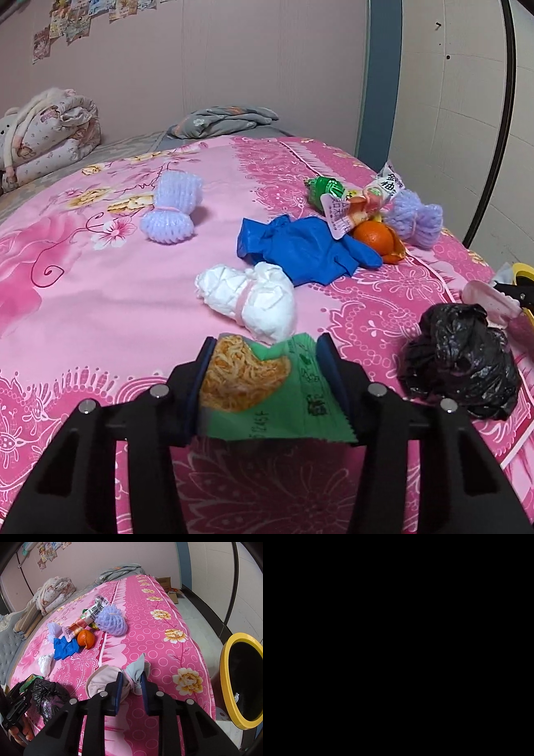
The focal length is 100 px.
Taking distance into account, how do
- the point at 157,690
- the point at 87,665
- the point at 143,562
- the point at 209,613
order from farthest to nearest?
1. the point at 143,562
2. the point at 209,613
3. the point at 87,665
4. the point at 157,690

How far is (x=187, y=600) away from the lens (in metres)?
1.261

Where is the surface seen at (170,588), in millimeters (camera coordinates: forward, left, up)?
(1185, -556, 871)

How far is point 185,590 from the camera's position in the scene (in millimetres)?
1270

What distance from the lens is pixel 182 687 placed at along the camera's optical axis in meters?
0.122

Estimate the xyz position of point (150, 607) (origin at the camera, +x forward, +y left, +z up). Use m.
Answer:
(0.258, -0.049, 0.115)

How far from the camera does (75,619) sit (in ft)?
1.097

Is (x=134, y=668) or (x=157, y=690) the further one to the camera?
(x=134, y=668)

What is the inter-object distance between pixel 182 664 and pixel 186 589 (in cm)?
160.9

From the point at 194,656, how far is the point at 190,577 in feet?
4.612

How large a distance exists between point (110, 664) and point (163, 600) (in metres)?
0.259

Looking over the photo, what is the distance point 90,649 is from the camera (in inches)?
7.88

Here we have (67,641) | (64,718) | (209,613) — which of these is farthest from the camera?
(209,613)

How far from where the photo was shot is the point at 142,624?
0.214 meters

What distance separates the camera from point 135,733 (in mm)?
87

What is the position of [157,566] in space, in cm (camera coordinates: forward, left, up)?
(112.6, -39.0, 125.6)

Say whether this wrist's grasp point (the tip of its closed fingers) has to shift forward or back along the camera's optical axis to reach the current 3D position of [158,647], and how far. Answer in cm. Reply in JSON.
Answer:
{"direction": "forward", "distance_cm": 3.8}

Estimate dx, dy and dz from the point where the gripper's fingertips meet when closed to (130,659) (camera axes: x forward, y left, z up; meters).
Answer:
(0.030, 0.004, 0.019)

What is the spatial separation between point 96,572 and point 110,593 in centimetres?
135.8

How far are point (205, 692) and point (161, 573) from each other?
5.593 ft

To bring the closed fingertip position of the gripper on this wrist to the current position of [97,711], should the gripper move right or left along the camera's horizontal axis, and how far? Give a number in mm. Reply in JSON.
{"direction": "left", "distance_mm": 25}

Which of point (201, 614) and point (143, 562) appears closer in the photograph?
point (201, 614)

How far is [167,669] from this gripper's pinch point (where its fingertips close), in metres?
0.054

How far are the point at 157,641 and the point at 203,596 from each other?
1170mm

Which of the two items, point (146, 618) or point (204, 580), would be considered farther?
point (204, 580)

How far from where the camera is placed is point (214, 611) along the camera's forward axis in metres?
0.712

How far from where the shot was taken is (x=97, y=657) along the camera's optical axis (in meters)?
0.176
